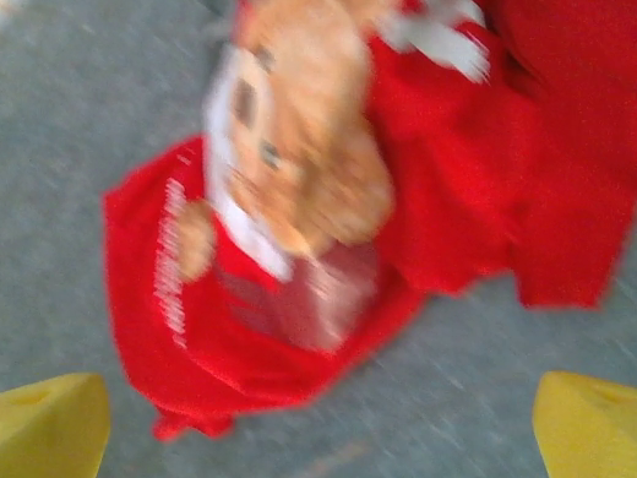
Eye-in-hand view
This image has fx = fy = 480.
- How far is point <251, 99> from where the picture was taken?
- 7.6 inches
- Is point <169, 222> nearer to the camera than point <261, 202>, or the other way round?
- Point <261, 202>
- What's the extra depth of point <474, 347> beyond point <1, 441>?
- 7.5 inches
- When you look at this picture and think about how far things are from the camera, which would you say is nearer, point <25, 63> or point <613, 419>?
- Point <613, 419>
